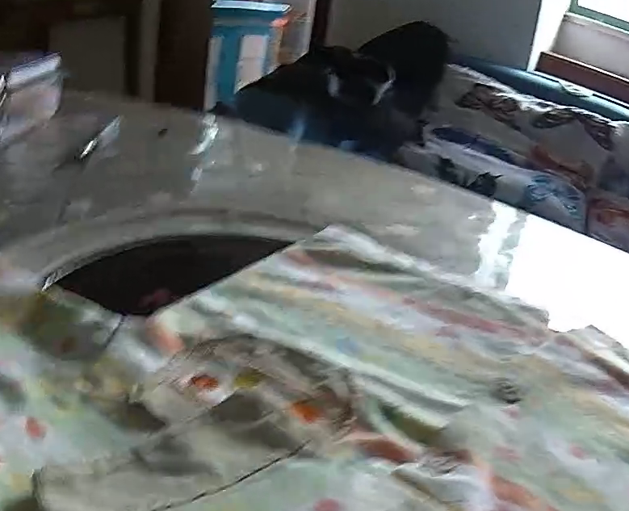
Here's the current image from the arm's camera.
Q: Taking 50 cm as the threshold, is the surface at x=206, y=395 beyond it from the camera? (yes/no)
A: No
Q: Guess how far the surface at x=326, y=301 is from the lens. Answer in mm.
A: About 332 mm from the camera.
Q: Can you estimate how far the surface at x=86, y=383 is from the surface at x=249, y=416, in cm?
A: Straight line: 7 cm.
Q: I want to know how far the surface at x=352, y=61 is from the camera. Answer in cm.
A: Roughly 162 cm.
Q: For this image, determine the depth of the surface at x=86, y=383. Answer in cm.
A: I'd estimate 23 cm.
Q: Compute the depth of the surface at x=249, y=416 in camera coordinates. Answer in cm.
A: The camera is 22 cm from the surface at x=249, y=416.
